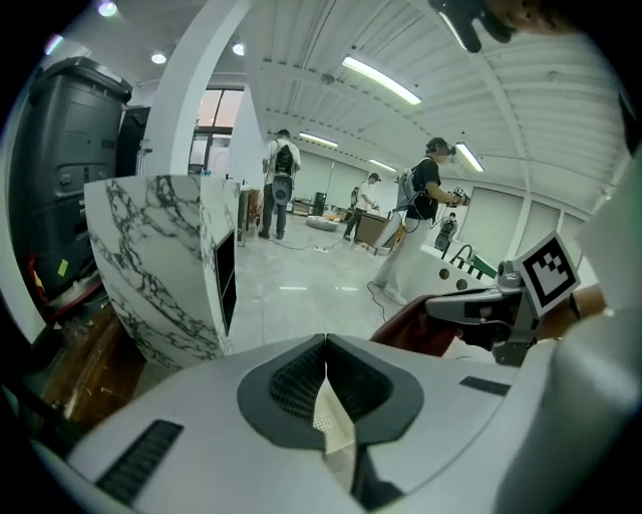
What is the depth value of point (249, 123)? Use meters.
3.904
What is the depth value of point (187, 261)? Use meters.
0.325
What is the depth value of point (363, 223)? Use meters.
3.348
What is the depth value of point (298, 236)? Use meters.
2.999
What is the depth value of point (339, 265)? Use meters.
2.092
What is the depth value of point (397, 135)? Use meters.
2.912
